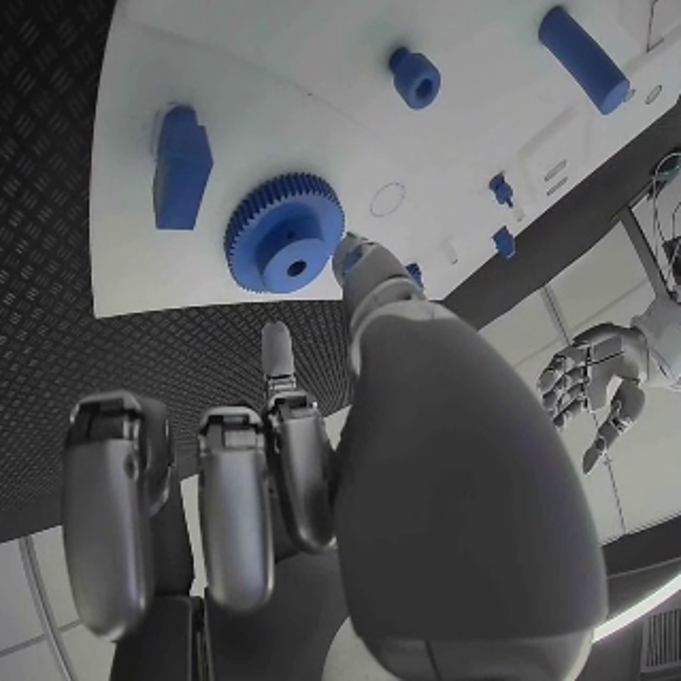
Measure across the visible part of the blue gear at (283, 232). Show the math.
Actual span ≈ 5.6 cm
Edge pixels: (251, 291), (314, 175)
Apparent span = √((314 − 251)² + (291 − 175)²) = 132 px
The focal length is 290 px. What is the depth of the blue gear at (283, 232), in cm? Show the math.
Depth = focal length × actual span ÷ apparent span = 290 × 5.6 ÷ 132 = 12.3 cm
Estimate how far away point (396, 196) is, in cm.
16.0
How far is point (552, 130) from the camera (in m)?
0.146
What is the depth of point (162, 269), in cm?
11.9
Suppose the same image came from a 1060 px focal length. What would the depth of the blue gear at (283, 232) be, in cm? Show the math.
Depth = focal length × actual span ÷ apparent span = 1060 × 5.6 ÷ 132 = 45.0 cm
